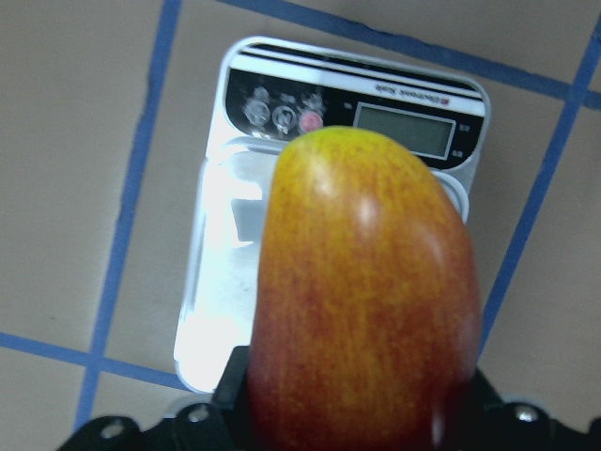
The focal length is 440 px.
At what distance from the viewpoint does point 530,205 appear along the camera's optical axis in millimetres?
284

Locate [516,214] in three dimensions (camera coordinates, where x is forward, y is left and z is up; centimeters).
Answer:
(28.5, -13.5, 0.6)

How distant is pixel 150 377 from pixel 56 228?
0.116 meters

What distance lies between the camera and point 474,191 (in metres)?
0.279

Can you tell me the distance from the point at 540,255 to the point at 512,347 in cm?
6.8

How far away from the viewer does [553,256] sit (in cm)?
29.4

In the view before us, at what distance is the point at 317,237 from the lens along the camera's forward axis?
0.383ft

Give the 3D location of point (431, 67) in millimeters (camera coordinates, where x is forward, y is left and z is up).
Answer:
(258, -72, 92)

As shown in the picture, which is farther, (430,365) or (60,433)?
(60,433)

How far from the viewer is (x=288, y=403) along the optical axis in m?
0.118

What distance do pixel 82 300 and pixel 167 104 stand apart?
0.138m

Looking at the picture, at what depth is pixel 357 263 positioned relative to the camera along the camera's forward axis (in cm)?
11.3

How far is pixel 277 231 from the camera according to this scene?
4.91 inches

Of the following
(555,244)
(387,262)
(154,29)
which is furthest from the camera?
(555,244)

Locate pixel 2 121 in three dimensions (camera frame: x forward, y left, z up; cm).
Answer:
(25.2, 17.6, 5.9)

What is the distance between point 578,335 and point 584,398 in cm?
5.4

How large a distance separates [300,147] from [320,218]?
26mm

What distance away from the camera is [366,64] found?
249 mm

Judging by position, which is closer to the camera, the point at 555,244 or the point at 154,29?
the point at 154,29

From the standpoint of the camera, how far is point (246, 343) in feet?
0.902

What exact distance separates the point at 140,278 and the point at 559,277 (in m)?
0.278

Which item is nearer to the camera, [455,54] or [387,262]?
[387,262]

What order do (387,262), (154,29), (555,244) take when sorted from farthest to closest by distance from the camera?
1. (555,244)
2. (154,29)
3. (387,262)
